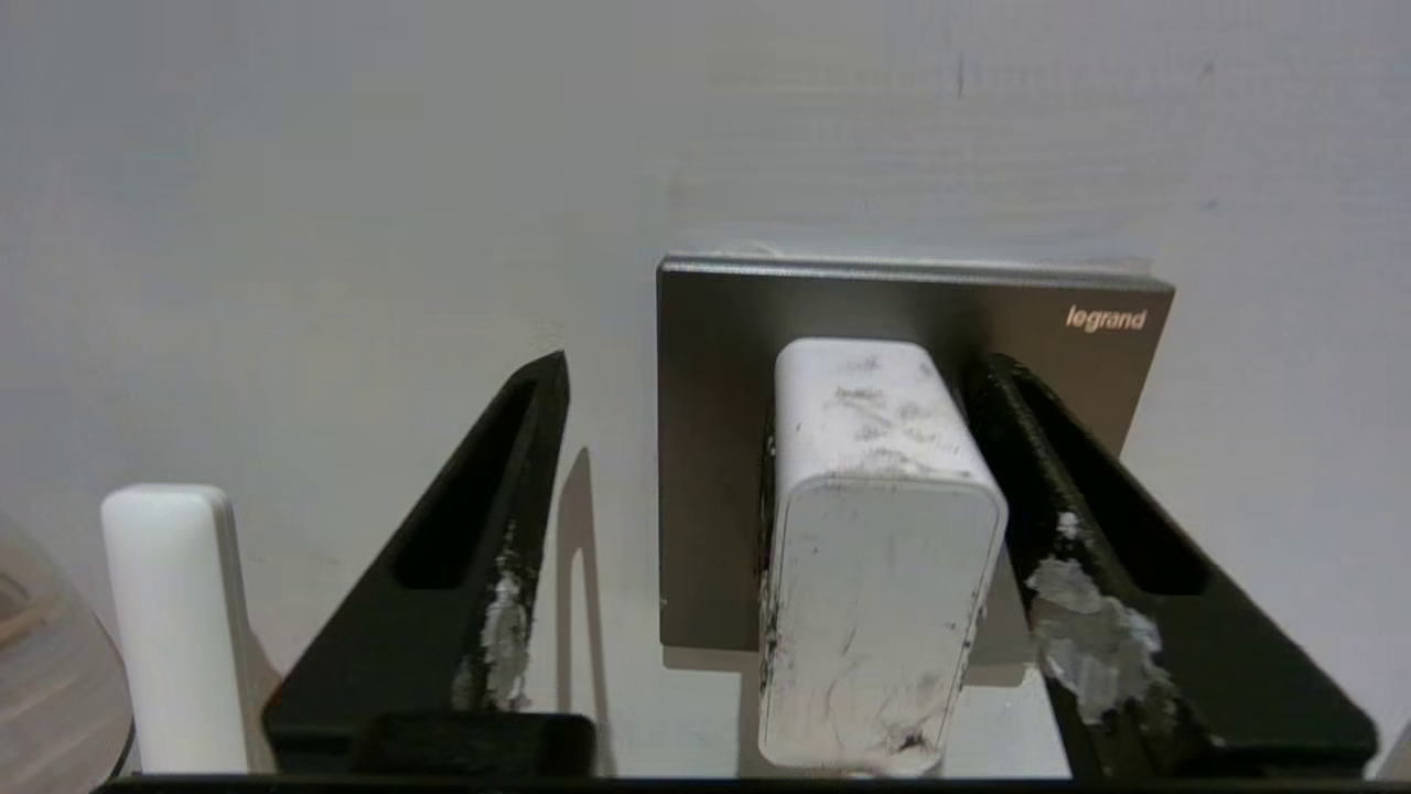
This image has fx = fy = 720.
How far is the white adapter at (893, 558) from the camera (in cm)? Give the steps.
Real size ~ 3.0 cm
Edges: (769, 550), (997, 565)
Size in the image = sqrt((997 - 769)**2 + (565 - 550)**2) = 228 px
Distance from the camera = focal length * real size / size in the image = 720 * 3.0 / 228 = 9.5 cm
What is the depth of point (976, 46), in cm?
11.5
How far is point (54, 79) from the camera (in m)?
0.124
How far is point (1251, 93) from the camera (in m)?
0.117
